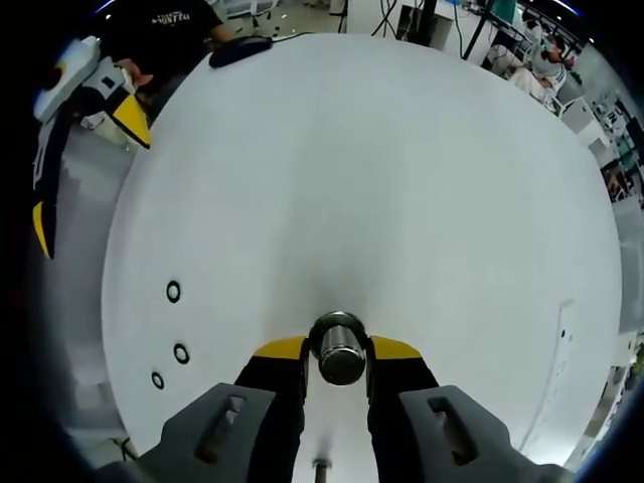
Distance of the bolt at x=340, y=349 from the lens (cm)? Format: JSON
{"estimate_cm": 8.1}
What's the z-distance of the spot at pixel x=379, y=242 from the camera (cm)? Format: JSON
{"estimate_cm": 15.0}
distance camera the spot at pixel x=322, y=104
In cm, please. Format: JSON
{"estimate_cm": 18.3}
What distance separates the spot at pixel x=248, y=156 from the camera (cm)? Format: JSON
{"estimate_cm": 17.0}
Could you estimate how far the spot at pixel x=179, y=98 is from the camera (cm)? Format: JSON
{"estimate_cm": 20.8}
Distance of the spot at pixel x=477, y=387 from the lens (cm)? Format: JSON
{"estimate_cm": 11.9}
